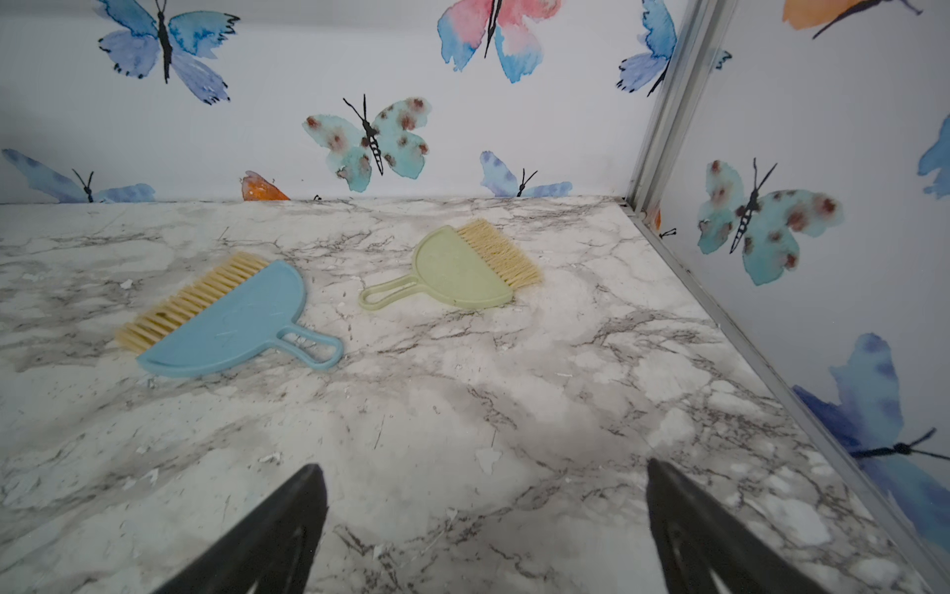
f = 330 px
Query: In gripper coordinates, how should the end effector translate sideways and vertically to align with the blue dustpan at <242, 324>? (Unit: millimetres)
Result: Left 186 mm / down 48 mm.
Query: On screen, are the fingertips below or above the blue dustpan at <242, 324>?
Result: Below.
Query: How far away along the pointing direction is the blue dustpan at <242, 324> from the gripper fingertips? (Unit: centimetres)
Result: 15.8 cm.
